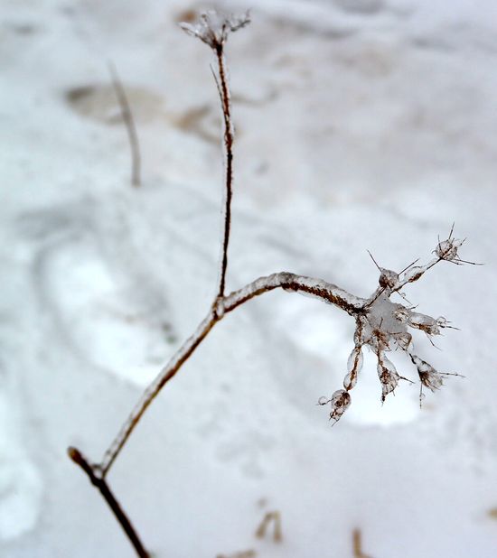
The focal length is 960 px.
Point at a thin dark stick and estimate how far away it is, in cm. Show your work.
Position in the image: (228, 161)
Endpoints: (222, 45), (222, 294)
Size in pixels = 294 - 45 = 249 px
Physical size ≈ 5.9 cm
Depth = focal length * physical size / size in pixels = 960 * 5.9 / 249 = 22.7 cm
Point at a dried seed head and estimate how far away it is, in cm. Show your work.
Position in the image: (215, 27)
Endpoints: (183, 30), (249, 20)
Size in pixels = sqrt((249 - 183)^2 + (30 - 20)^2) = 67 px
Physical size ≈ 1.5 cm
Depth = focal length * physical size / size in pixels = 960 * 1.5 / 67 = 21.5 cm
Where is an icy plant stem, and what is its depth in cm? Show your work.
Position in the image: (211, 320)
Endpoints: (99, 465), (316, 279)
Size in pixels = sqrt((316 - 99)^2 + (465 - 279)^2) = 286 px
Physical size ≈ 7.2 cm
Depth = focal length * physical size / size in pixels = 960 * 7.2 / 286 = 24.2 cm
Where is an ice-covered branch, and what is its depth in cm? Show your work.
Position in the image: (215, 41)
Endpoints: (218, 13), (223, 295)
Size in pixels = sqrt((223 - 218)^2 + (295 - 13)^2) = 282 px
Physical size ≈ 6.5 cm
Depth = focal length * physical size / size in pixels = 960 * 6.5 / 282 = 22.1 cm
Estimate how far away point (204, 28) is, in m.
0.219
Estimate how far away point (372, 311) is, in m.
0.208
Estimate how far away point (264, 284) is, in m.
0.229
